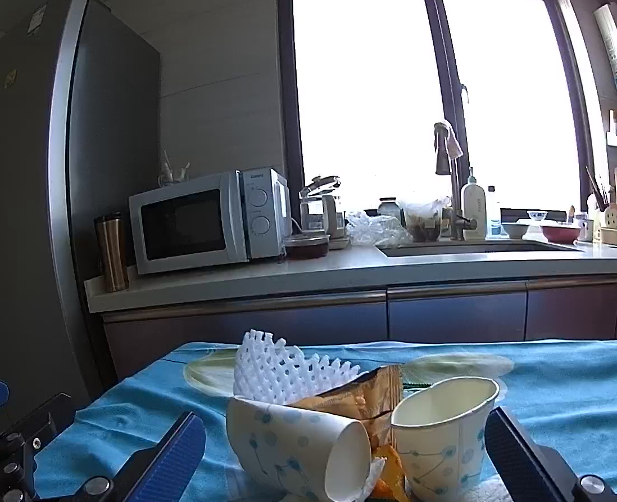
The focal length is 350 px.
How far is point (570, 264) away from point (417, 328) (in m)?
0.43

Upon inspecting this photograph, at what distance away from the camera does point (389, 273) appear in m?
0.71

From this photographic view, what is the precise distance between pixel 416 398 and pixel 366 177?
1225 millimetres

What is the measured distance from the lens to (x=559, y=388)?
0.29 metres

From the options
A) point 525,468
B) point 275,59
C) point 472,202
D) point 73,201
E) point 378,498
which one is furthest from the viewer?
point 275,59

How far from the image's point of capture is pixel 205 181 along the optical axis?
0.90m

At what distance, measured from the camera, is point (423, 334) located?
706mm

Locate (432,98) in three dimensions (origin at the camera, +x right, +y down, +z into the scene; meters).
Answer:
(0.502, -0.678, 1.318)

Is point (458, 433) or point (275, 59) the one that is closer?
point (458, 433)

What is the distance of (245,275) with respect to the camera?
77.7 cm

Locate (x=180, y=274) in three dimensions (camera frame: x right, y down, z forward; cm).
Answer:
(-35.5, 5.5, 90.9)

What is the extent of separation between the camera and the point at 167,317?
0.76 metres

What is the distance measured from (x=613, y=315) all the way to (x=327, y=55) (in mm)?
1431

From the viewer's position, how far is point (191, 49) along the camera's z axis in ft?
4.12

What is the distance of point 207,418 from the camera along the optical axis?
330 mm

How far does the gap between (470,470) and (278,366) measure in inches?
6.13

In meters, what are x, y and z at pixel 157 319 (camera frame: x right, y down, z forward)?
(-0.367, 0.149, 0.768)

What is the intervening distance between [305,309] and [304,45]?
48.02 inches

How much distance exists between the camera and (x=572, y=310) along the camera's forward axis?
66.8cm

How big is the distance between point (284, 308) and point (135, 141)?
87.6cm

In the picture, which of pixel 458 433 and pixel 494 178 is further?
pixel 494 178

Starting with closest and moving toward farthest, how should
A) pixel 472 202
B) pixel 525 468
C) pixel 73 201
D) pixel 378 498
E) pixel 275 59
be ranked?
pixel 525 468 < pixel 378 498 < pixel 73 201 < pixel 472 202 < pixel 275 59
